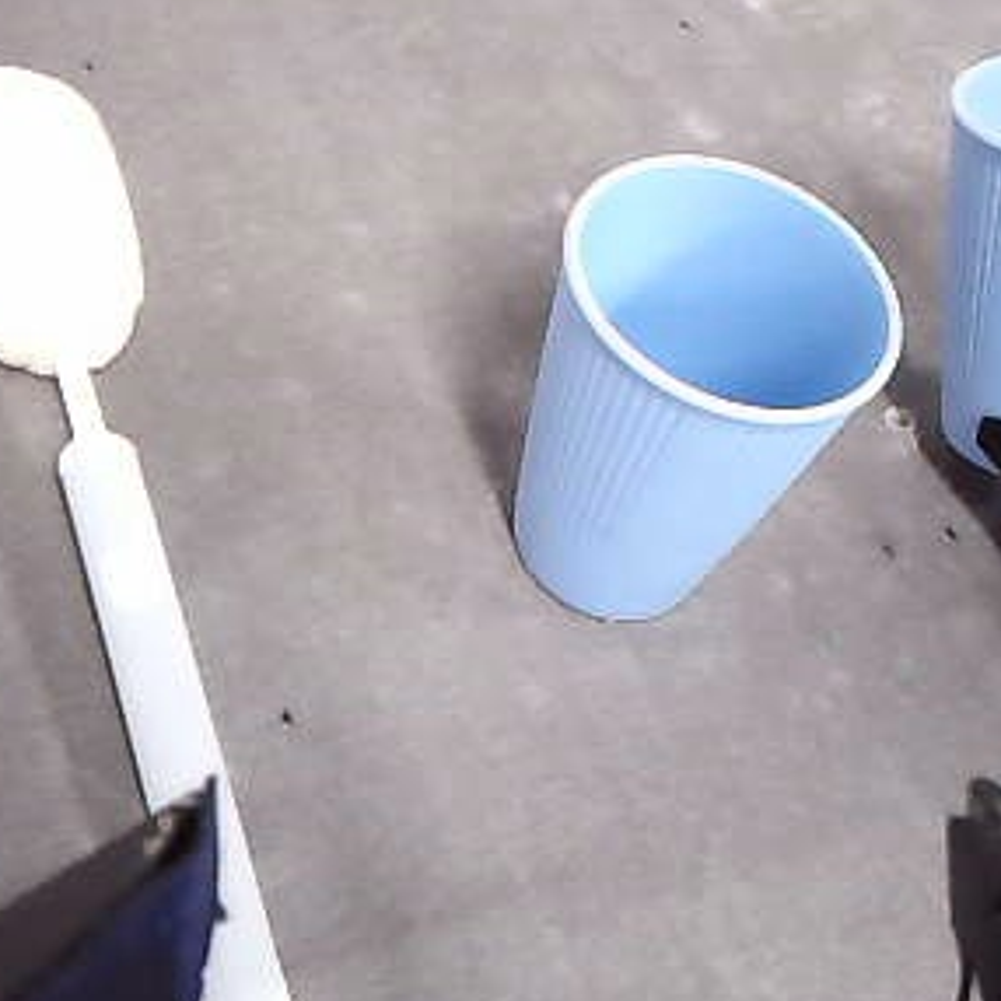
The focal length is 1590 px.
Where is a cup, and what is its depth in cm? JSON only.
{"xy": [722, 323], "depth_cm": 43.5}
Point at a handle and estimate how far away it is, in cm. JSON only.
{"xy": [99, 467], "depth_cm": 39.9}
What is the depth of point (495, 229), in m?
0.526
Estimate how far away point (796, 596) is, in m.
0.467
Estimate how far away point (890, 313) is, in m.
0.386
